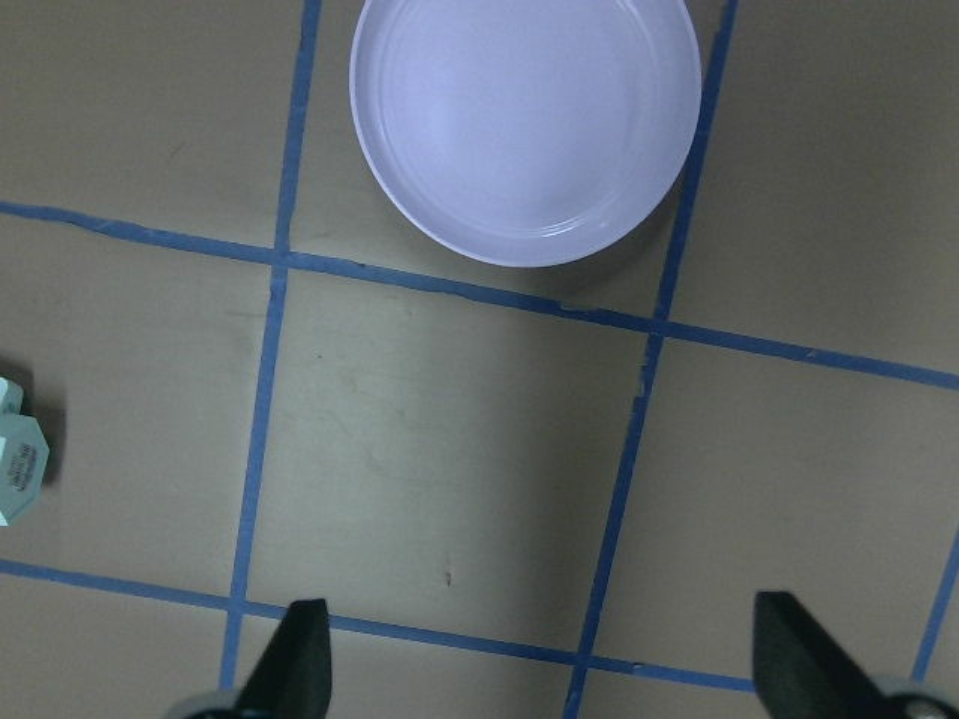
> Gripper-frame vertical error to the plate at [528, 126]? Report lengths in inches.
Shift 6.7 inches up.
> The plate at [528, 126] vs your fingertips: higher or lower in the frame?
The plate at [528, 126] is higher in the frame.
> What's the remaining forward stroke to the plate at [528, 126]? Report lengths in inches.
Estimated 11.0 inches.
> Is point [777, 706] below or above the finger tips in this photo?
Point [777, 706] appears below the finger tips in the photo.
